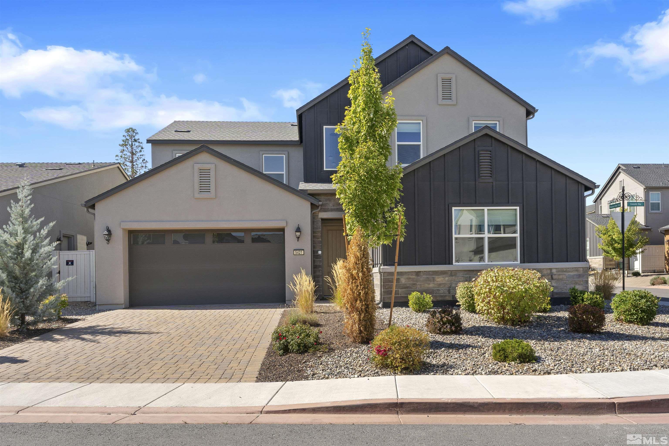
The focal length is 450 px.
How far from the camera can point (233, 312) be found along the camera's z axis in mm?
12781

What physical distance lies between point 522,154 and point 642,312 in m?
5.13

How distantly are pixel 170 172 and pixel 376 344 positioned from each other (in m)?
9.62

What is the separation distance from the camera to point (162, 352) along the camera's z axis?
28.2 ft

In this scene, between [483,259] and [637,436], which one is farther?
[483,259]

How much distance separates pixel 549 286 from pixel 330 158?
8.72 meters

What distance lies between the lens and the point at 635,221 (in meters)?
28.5

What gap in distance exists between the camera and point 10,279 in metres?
10.9

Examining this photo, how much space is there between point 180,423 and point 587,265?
12016 mm

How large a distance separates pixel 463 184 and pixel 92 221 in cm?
1617

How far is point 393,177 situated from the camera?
916 cm

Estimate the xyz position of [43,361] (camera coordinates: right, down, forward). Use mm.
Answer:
(-5349, 2542, 8266)

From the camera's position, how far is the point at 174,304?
1450 centimetres

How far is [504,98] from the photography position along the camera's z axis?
53.8ft

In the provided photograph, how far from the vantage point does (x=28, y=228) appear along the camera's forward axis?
11336mm

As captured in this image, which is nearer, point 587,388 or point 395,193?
point 587,388

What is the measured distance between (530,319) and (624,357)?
2.79 metres

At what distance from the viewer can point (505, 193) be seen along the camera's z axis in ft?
42.2

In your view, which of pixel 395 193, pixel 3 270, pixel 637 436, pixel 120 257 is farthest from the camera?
pixel 120 257

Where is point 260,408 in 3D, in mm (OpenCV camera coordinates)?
(-936, 2352, 5715)

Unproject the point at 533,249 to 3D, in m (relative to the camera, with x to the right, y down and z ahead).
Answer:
(5.69, 0.76, 12.85)

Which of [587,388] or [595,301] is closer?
[587,388]

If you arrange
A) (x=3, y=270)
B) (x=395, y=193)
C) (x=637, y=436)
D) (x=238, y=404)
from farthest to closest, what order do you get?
(x=3, y=270), (x=395, y=193), (x=238, y=404), (x=637, y=436)
